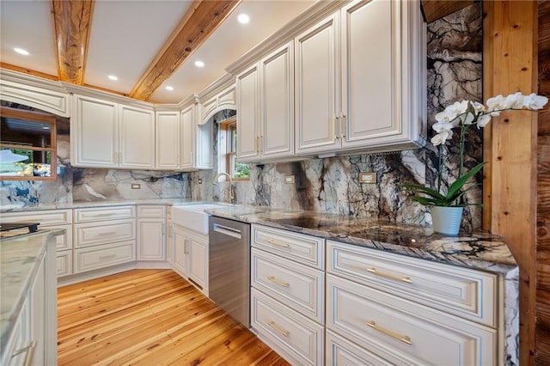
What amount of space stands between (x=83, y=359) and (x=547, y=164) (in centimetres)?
290

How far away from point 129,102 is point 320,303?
365 centimetres

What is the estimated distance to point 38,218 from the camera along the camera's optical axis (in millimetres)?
2438

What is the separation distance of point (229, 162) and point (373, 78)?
2.34m

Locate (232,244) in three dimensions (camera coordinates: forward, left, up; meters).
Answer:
(1.81, 0.34, -0.49)

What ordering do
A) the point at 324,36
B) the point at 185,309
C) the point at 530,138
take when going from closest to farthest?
the point at 530,138 → the point at 324,36 → the point at 185,309

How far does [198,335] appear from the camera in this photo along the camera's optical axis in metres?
1.74

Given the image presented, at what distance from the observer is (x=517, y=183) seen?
1074 mm

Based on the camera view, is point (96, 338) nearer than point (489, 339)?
No

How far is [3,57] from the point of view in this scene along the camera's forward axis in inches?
99.5

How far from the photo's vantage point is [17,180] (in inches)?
107

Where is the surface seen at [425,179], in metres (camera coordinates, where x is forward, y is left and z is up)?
(1.41, -0.95, 0.02)

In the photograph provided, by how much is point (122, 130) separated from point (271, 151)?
8.46 ft

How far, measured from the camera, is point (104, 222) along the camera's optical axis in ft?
9.37

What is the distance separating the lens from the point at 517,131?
1.08 meters

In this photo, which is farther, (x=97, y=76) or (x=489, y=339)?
(x=97, y=76)

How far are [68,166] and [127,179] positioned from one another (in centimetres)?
72

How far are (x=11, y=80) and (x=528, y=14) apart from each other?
442 centimetres

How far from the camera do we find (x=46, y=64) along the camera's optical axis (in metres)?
2.71

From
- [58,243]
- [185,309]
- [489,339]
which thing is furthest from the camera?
[58,243]

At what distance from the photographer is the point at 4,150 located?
2.72 metres

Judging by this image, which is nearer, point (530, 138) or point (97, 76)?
point (530, 138)

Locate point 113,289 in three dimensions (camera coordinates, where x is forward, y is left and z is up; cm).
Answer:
(251, 181, -119)
